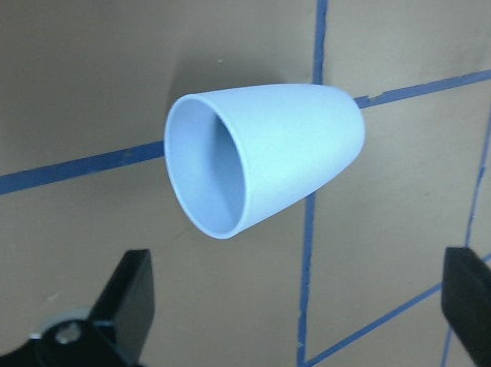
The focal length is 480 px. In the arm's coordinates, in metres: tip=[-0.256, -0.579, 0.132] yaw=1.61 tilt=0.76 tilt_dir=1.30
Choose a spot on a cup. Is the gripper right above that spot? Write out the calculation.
Cup: pixel (248, 150)
Going straight down, the gripper lands at: (105, 133)
Error right in the picture ≈ 0.038 m
Error up in the picture ≈ 0.003 m
Picture right, in the arm's axes = (cos(yaw), sin(yaw)) = (cos(1.61), sin(1.61)) = (-0.039, 0.999)
Picture up, in the arm's axes = (-sin(yaw), cos(yaw)) = (-0.999, -0.039)
Move = error right × picture right + error up × picture up = 0.038 × (-0.039, 0.999) + 0.003 × (-0.999, -0.039) = (-0.004, 0.038) m
Goal = tip + move = (-0.256, -0.579) + (-0.004, 0.038) = (-0.260, -0.541) m
Length of the move = √((-0.004)² + 0.038²) = 0.038 m
Lined up (within 0.02 m)? 0.038 ≥ 0.02, so no
